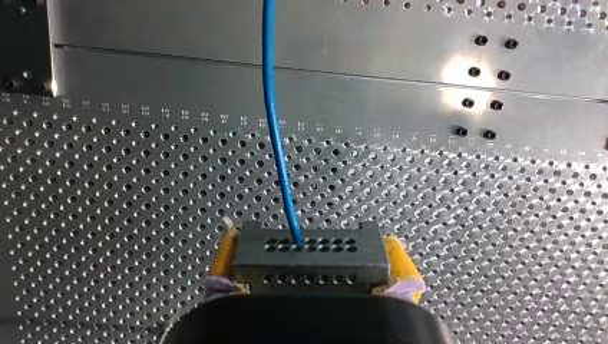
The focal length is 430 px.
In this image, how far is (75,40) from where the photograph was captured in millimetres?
420

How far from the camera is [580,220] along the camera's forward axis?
484 millimetres

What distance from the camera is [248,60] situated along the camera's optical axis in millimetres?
427

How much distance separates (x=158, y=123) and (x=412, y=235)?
30.0cm

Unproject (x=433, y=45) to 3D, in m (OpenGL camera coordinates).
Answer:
(0.125, 0.136, -0.424)

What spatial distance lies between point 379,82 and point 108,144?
287 mm

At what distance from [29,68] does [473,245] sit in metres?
0.502

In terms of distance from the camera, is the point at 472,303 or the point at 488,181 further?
the point at 472,303

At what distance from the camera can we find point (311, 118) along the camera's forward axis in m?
0.445

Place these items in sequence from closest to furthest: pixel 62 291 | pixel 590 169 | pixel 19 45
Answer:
pixel 19 45 → pixel 590 169 → pixel 62 291

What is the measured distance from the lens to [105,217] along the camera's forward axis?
477mm

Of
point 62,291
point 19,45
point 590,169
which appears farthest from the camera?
point 62,291

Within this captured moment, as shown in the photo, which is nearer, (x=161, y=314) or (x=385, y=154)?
(x=385, y=154)

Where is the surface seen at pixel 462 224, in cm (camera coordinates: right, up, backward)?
(17.5, -4.5, -48.5)

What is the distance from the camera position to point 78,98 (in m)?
0.437

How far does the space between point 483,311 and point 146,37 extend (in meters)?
0.482

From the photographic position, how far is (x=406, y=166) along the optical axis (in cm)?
46.3

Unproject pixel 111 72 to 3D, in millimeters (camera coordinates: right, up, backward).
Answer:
(-193, 111, -429)

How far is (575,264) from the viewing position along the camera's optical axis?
501 mm

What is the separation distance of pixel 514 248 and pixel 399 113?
20.9 cm

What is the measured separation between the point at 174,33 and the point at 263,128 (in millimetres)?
124

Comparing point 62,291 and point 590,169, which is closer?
point 590,169

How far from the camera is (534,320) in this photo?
52.4 cm
